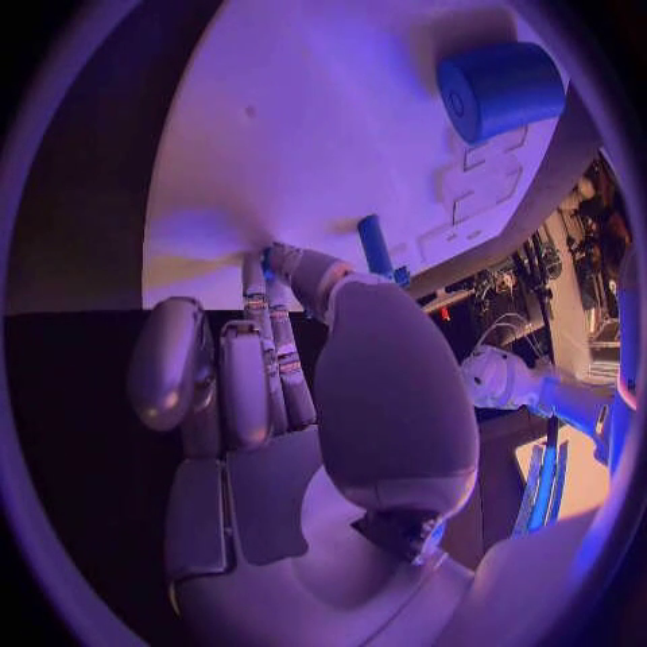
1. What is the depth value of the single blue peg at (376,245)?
about 0.115m
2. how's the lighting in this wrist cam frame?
There's a strong purple-blue tint over most of the frame, with dark edges.
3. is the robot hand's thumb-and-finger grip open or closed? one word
closed
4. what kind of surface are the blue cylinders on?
a smooth, white tabletop
